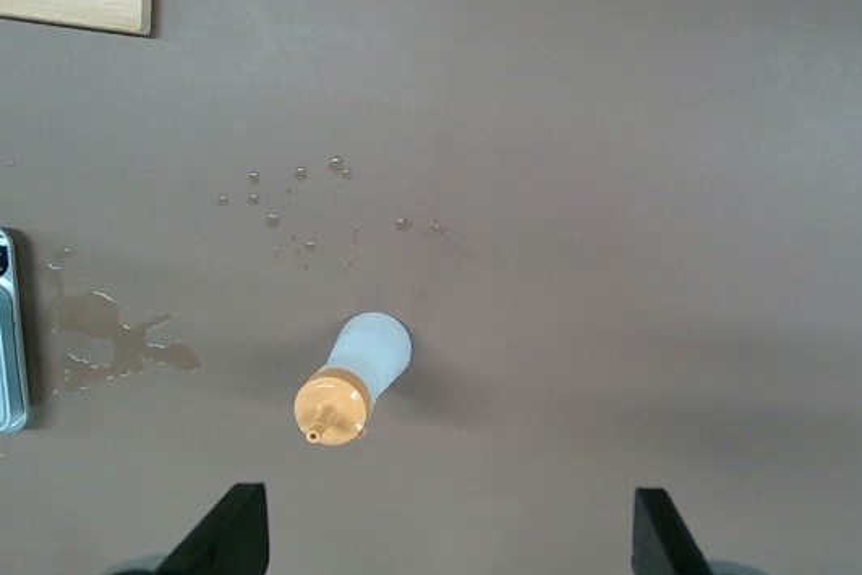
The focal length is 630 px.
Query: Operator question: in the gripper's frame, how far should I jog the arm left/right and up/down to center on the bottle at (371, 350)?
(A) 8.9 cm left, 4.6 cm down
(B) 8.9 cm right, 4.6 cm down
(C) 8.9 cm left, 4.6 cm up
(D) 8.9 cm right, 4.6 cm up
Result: (A) 8.9 cm left, 4.6 cm down
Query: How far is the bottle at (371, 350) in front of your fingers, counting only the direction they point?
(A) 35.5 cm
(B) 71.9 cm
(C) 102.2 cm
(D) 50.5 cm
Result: (A) 35.5 cm
